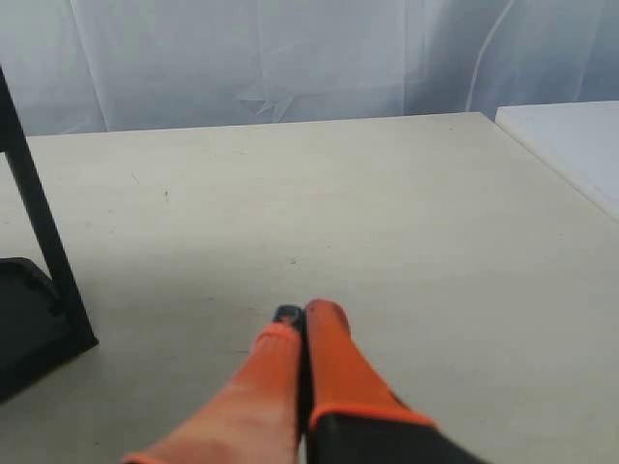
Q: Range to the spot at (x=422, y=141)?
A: around 24.5 inches
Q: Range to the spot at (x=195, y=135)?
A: around 25.3 inches
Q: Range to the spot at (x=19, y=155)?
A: around 10.2 inches
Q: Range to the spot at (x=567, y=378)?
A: around 12.6 inches
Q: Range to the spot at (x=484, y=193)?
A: around 20.3 inches
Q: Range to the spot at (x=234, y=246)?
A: around 17.3 inches
